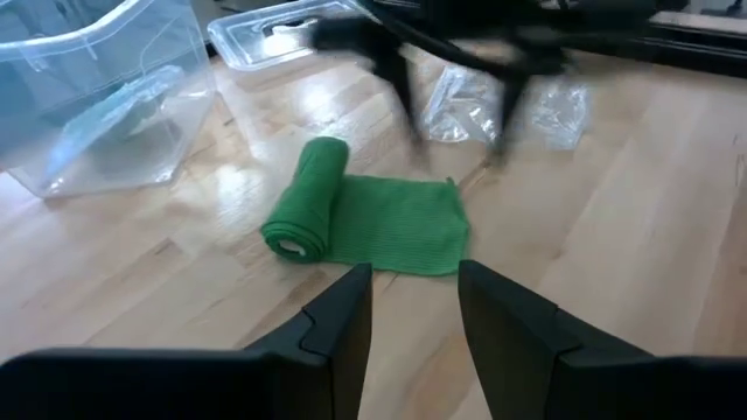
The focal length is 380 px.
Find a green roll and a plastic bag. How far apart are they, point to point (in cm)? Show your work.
Green roll: pixel (351, 219), depth ≈ 31.4 cm
Plastic bag: pixel (462, 109), depth ≈ 41.9 cm
Gap in the image plane ≈ 16.8 cm
Depth gap = 41.9 - 31.4 = 10.5 cm
Total distance = √(gap in the image plane² + depth gap²) = √(16.8² + 10.5²) = 19.8 cm
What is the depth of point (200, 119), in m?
0.464
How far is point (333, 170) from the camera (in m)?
0.317
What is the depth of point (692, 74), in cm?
42.8
